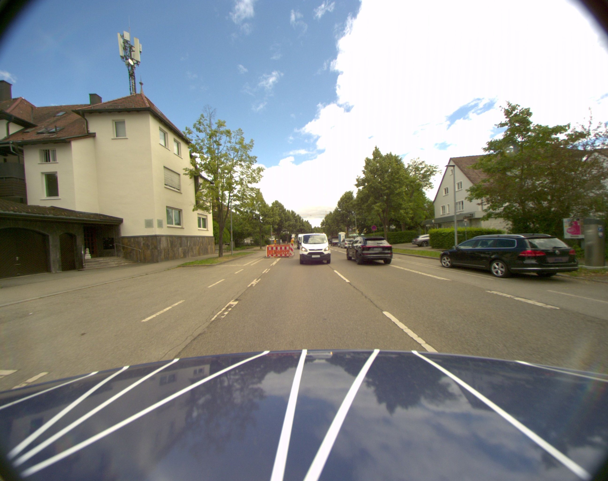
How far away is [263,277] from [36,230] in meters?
13.0

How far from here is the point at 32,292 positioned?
24.6 ft

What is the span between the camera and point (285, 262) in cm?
1627

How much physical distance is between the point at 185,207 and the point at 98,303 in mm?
14625

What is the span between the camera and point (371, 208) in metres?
23.6

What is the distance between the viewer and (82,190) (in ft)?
46.5

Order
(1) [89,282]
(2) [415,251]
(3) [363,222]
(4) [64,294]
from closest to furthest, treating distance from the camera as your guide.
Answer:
(4) [64,294]
(1) [89,282]
(2) [415,251]
(3) [363,222]

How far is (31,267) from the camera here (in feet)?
37.7

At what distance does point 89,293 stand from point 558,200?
21.4m

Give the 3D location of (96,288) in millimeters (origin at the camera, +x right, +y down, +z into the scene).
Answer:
(-8085, 1773, 8273)

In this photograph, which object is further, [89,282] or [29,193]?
[29,193]

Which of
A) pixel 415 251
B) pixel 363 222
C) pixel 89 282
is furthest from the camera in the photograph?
pixel 363 222

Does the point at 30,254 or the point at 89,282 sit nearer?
the point at 89,282

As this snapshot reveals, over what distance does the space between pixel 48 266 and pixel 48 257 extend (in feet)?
1.73

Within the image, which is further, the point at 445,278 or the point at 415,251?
the point at 415,251

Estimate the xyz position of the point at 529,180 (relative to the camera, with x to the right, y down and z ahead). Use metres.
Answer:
(13.35, -3.68, 12.72)

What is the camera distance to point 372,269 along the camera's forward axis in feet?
36.8

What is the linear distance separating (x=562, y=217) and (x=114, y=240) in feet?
90.4

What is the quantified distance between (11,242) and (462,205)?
39716mm

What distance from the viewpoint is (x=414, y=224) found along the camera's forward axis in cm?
3717

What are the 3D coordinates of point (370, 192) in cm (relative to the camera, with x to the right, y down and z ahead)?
(705, -535, 2287)

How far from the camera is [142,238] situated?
49.7 ft

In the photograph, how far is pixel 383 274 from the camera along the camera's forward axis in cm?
957
